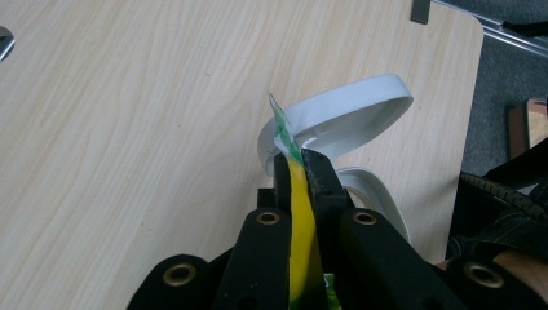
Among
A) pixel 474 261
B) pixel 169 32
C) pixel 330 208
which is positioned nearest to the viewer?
pixel 474 261

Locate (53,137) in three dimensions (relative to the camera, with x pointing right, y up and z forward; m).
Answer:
(-0.219, 0.017, 0.276)

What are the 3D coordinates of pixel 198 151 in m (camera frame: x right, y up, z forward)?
(-0.076, 0.003, 0.283)

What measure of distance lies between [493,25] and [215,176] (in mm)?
1410

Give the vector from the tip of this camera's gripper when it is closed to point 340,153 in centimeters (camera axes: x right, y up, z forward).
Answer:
(3.3, 0.9, 6.7)

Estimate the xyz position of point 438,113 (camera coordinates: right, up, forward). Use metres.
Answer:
(0.185, 0.048, 0.314)

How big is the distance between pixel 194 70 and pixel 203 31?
0.050 metres

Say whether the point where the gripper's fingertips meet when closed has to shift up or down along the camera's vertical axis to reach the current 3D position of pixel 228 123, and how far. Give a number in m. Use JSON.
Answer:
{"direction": "up", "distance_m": 0.041}

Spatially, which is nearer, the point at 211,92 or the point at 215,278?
the point at 215,278

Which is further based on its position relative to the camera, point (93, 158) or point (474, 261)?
point (93, 158)

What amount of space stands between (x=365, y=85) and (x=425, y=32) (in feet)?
0.965

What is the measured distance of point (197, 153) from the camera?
0.927 ft

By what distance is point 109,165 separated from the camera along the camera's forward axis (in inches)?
10.74

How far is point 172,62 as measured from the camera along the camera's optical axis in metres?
0.305

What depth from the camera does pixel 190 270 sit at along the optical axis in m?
0.058

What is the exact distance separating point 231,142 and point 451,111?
0.815ft

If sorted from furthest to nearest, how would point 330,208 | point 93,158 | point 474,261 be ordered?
point 93,158, point 330,208, point 474,261

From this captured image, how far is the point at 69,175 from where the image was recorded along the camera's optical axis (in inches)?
10.55

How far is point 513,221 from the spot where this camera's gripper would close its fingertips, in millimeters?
170

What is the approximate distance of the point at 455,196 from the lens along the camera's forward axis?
292 mm

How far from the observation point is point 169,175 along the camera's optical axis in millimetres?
275

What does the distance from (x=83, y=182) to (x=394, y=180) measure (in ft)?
1.015

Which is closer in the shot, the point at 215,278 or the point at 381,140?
the point at 215,278

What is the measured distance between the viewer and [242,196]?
27.5 centimetres

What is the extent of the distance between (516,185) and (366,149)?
361mm

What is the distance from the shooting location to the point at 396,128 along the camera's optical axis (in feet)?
1.003

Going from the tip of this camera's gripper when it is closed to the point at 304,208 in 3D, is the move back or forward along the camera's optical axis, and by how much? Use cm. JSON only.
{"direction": "back", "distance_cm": 3.1}
